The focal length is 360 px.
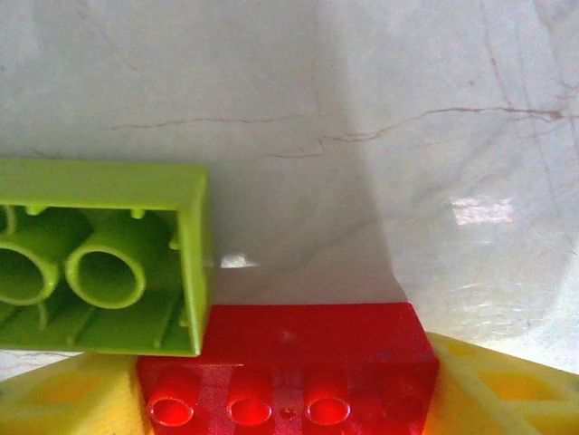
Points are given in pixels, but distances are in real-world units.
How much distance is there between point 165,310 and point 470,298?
73mm

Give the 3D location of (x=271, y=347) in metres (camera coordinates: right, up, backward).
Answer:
(-0.003, -0.028, -0.077)

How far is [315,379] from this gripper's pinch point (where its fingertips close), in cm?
2.0

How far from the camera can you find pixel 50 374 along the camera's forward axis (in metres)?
0.069

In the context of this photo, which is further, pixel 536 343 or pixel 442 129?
pixel 536 343

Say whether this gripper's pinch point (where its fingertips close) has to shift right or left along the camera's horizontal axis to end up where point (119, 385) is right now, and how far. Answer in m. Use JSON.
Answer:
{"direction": "left", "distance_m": 0.032}

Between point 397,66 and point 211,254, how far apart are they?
0.177 feet

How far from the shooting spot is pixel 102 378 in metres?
0.068

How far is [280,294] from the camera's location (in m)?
0.089

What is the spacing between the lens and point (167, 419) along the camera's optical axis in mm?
76

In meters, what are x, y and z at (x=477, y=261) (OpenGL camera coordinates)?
(0.046, -0.010, -0.084)

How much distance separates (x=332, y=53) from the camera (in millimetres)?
65

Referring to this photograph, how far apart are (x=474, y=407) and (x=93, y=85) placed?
0.090 meters

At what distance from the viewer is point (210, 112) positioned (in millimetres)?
69

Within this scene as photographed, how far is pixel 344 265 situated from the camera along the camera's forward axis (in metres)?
0.085

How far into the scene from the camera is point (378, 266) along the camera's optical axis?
0.085m

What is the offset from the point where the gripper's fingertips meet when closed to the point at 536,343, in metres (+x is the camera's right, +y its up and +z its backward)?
(0.068, 0.001, -0.003)

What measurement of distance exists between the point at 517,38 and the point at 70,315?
0.098 meters

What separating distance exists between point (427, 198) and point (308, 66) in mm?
38

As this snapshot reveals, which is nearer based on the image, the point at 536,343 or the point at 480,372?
the point at 480,372

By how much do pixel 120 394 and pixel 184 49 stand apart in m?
0.065

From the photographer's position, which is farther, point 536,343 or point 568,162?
point 536,343

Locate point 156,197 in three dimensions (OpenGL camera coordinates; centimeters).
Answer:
(-2.1, 0.3, -5.7)

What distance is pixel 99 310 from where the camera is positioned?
0.229 feet
